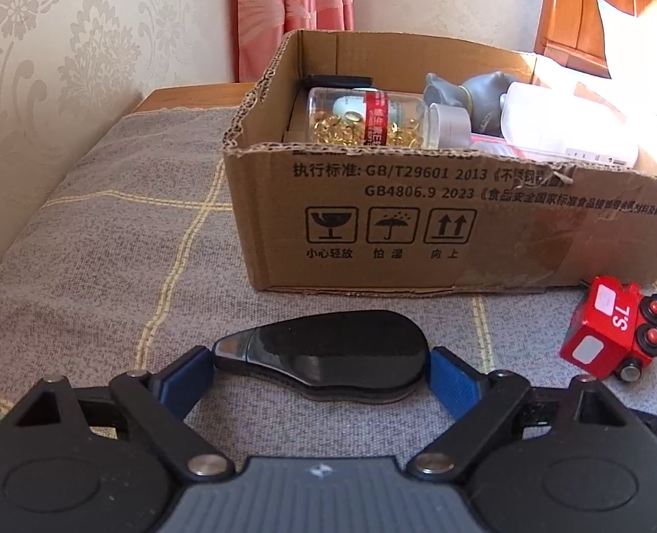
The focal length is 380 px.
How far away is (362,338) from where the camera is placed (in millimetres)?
146

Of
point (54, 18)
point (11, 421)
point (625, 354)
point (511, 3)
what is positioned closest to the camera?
point (11, 421)

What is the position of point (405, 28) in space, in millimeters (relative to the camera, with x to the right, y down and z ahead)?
(272, -825, 1131)

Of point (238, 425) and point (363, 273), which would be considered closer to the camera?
point (238, 425)

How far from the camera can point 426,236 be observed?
0.509ft

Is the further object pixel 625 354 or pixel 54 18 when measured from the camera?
pixel 54 18

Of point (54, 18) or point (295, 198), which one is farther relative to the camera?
point (54, 18)

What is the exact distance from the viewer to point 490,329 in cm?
17.2

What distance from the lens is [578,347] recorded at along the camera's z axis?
15.0 centimetres

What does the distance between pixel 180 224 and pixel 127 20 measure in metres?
0.297

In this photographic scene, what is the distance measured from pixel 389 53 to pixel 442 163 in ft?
0.810

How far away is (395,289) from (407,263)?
0.060 feet

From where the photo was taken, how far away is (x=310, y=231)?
0.153 meters

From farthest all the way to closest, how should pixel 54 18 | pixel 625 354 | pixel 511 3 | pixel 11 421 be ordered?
pixel 511 3 → pixel 54 18 → pixel 625 354 → pixel 11 421

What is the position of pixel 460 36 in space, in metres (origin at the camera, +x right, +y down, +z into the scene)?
(0.477, -0.818, 1.136)

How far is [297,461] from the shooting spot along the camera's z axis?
6.1 centimetres

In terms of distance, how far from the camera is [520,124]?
0.210 metres

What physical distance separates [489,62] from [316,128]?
0.236 meters

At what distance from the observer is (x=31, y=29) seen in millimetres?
180

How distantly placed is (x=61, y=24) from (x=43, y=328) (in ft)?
0.825

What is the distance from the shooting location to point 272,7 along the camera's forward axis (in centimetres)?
63.6

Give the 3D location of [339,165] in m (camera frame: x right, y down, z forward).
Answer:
(0.004, -0.035, 0.131)

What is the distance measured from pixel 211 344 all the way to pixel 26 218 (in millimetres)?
200
